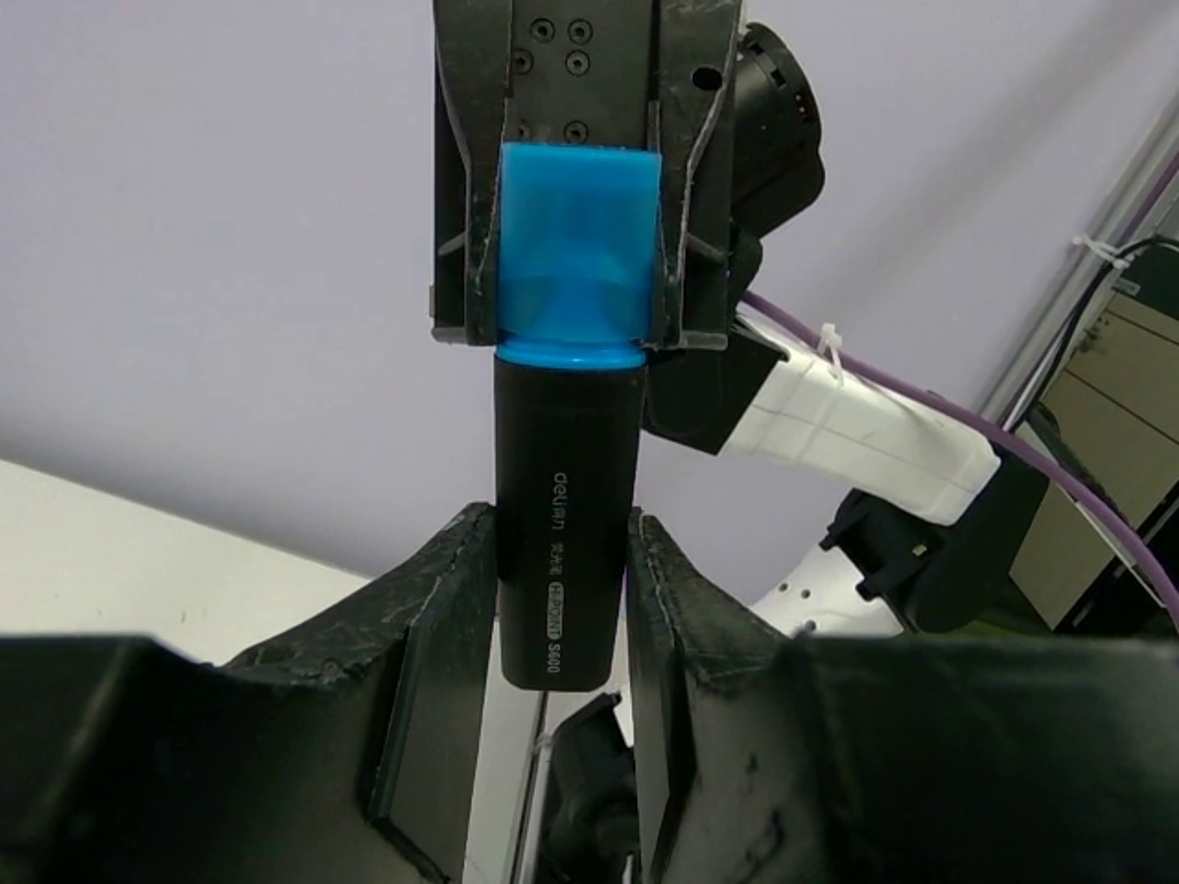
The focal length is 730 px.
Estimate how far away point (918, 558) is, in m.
0.430
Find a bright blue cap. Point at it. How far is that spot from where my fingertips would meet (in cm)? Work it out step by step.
Where the fingertips would meet: at (560, 529), depth ≈ 14.9 cm
Bright blue cap: at (579, 207), depth ≈ 11.9 cm
Ahead = object depth − fingertip depth = 11.9 − 14.9 = -3.0 cm
Right of the fingertips ≈ 0.4 cm
Down from the fingertips ≈ -5.6 cm
Straight-line distance = √(ahead² + right² + down²) = √((-3.0)² + 0.4² + (-5.6)²) = 6.4 cm
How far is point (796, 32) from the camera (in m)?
0.547
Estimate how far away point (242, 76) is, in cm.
60.1
